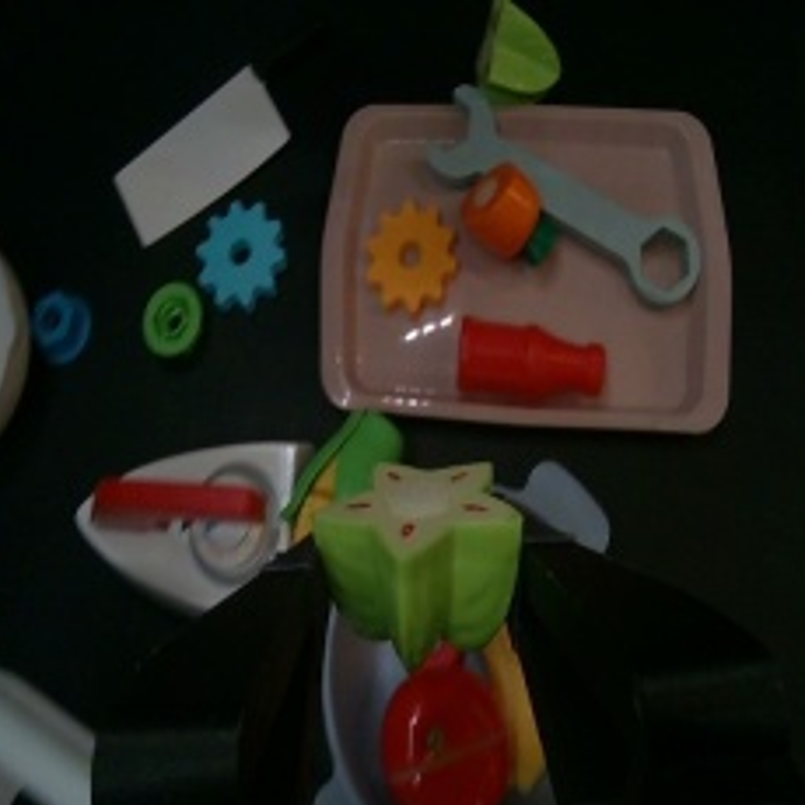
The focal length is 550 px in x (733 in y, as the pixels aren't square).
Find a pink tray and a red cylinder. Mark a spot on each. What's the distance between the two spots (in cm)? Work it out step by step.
Pink tray: at (670, 369), depth ~ 29.5 cm
Red cylinder: at (533, 358), depth ~ 27.5 cm
Offset in the image plane ~ 7.9 cm
Depth offset = 29.5 - 27.5 = 2.0 cm
Distance = sqrt(offset in the image plane**2 + depth offset**2) = sqrt(7.9**2 + 2.0**2) = 8.1 cm
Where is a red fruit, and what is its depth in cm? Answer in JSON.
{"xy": [442, 754], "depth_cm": 21.1}
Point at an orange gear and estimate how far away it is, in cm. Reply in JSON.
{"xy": [411, 253], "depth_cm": 31.5}
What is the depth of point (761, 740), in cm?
7.2
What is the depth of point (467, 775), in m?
0.209
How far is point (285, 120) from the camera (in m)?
0.347
